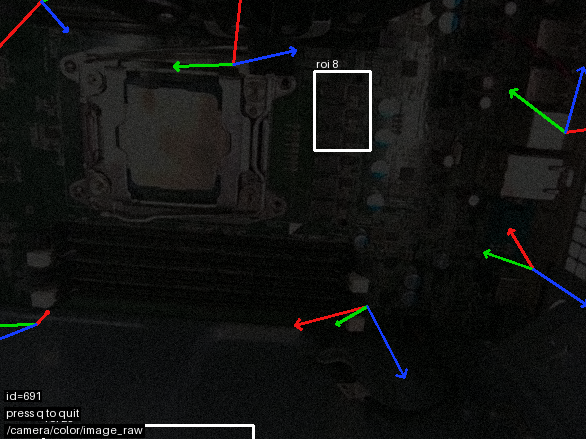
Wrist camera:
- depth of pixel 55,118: 7.3 inches
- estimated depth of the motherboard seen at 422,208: 7.6 inches
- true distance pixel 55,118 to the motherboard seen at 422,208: 6.8 inches
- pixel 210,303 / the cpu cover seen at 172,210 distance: 2.0 inches
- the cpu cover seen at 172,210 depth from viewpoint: 7.7 inches
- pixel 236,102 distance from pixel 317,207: 2.3 inches
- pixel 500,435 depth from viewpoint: 5.6 inches
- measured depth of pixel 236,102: 6.9 inches
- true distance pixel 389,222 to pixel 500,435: 3.7 inches
